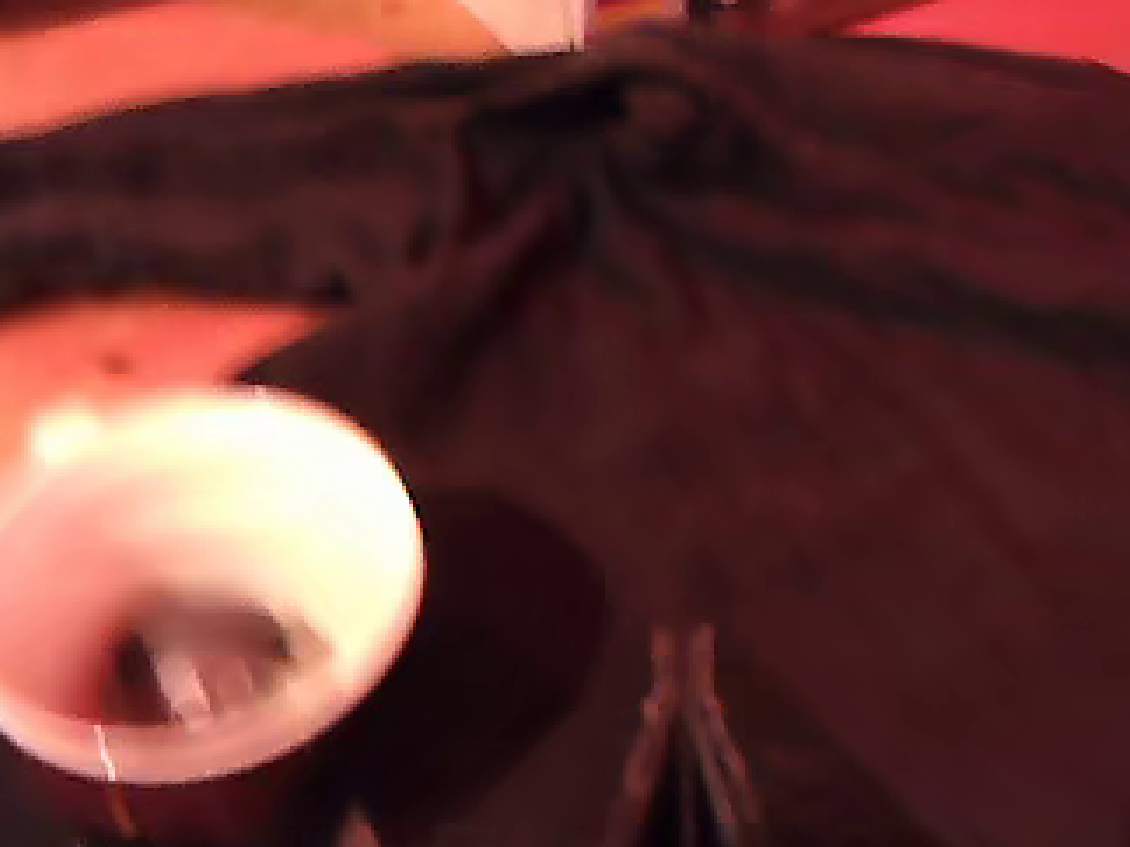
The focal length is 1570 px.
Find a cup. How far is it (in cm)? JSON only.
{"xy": [250, 495], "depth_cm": 31.7}
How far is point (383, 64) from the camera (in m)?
0.53
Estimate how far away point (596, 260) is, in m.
0.46
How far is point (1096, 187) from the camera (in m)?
0.47
